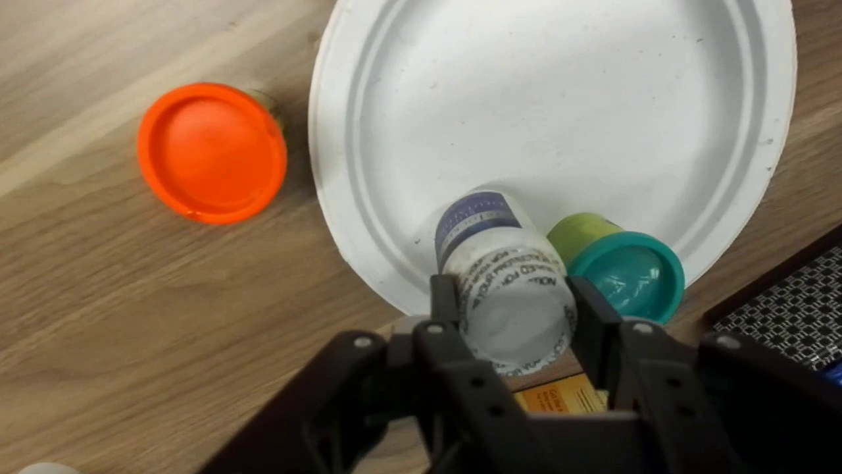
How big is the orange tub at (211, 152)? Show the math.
Actual size ≈ 5.2 cm
Edge pixels: (163, 201), (260, 104)
Apparent size = √((260 - 163)² + (201 - 104)²) = 137 px
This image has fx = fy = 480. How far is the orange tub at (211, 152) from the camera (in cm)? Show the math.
Distance from the camera = focal length × actual size / apparent size = 480 × 5.2 / 137 = 18.2 cm
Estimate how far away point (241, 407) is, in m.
0.284
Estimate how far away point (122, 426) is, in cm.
28.2
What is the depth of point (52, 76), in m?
0.210
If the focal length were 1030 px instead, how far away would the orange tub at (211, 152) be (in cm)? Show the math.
Distance from the camera = focal length × actual size / apparent size = 1030 × 5.2 / 137 = 39.1 cm
